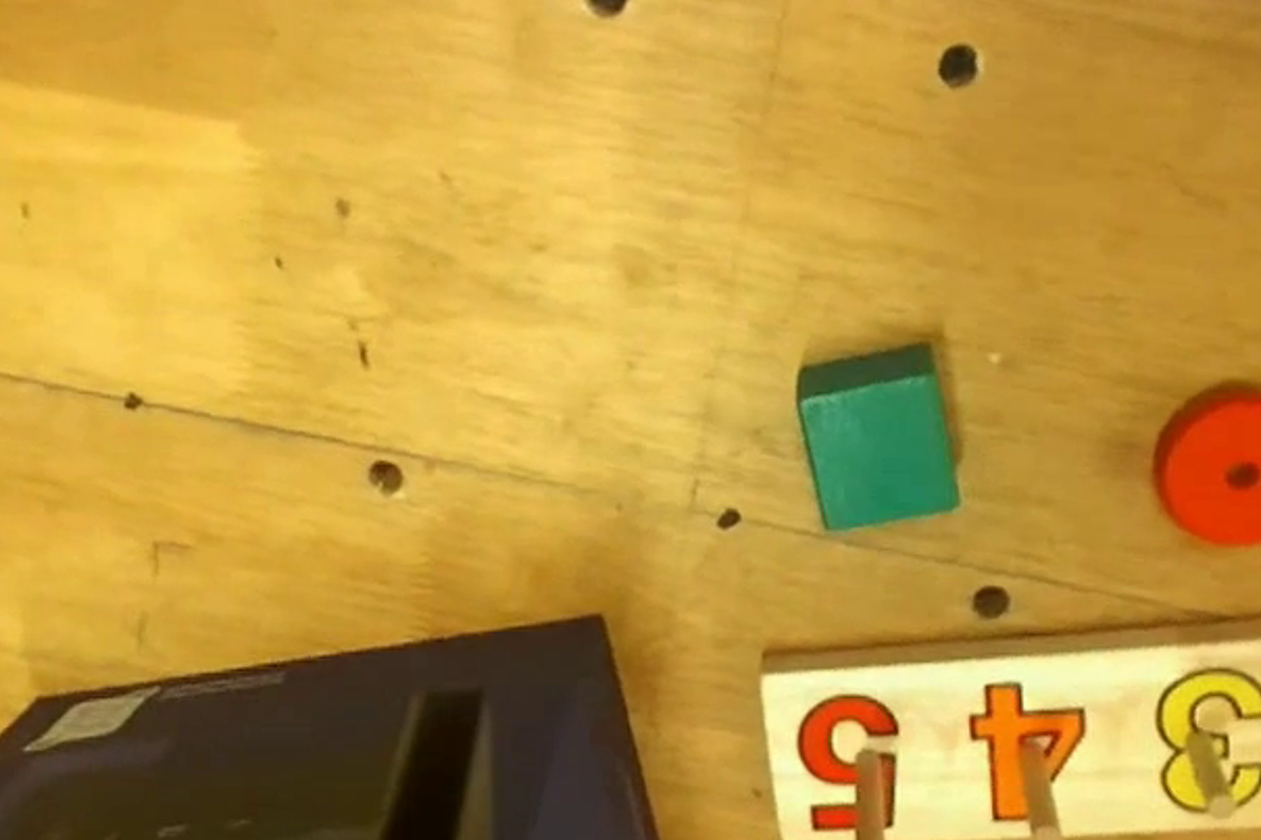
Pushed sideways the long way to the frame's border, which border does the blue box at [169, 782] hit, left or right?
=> right
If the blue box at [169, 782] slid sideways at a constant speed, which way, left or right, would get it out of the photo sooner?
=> left
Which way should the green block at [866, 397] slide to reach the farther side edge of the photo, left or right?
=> left
